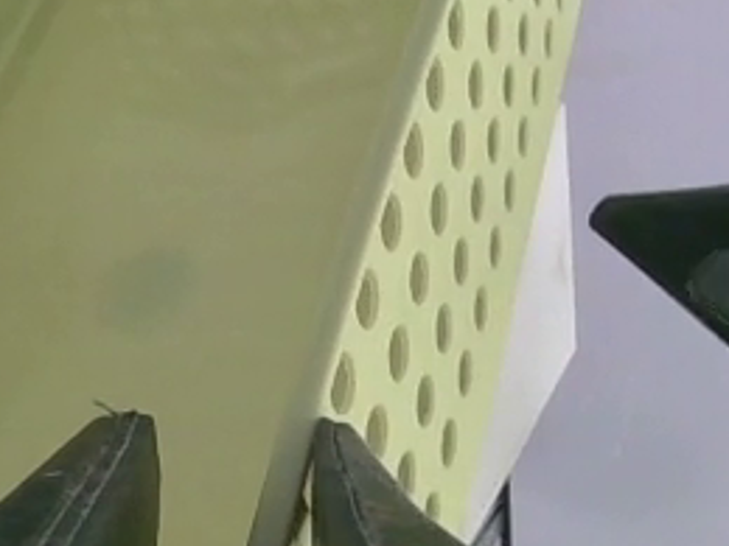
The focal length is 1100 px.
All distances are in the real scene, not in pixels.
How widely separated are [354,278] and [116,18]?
214 mm

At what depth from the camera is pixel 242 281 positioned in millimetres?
254

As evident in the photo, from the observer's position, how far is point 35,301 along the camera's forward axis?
0.896 feet

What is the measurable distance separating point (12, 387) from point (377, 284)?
0.446ft

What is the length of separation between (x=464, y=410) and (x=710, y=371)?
733mm

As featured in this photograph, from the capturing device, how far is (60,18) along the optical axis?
34.4cm

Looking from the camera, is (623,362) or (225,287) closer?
(225,287)

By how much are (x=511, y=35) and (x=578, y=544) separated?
81.4 centimetres

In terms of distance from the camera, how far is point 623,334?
0.900m

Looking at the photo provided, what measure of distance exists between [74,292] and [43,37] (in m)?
0.110

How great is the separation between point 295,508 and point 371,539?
1.46 inches

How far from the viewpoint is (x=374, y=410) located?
0.159 m

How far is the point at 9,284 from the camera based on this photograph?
0.280 meters

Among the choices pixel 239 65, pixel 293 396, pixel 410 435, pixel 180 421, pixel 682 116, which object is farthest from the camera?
pixel 682 116

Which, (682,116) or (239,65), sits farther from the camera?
(682,116)

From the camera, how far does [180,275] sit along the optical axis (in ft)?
0.857

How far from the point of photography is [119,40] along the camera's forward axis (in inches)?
12.85

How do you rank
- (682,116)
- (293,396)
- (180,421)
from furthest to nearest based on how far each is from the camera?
1. (682,116)
2. (180,421)
3. (293,396)

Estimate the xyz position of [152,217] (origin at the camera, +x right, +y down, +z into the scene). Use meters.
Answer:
(-0.054, -0.014, 0.277)

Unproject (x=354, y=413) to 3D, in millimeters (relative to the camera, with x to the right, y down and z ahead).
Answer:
(-2, 19, 150)

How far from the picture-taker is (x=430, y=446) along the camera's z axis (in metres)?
0.182

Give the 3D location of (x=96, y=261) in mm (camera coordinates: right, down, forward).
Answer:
(-68, -3, 274)

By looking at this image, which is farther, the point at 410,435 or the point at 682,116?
the point at 682,116
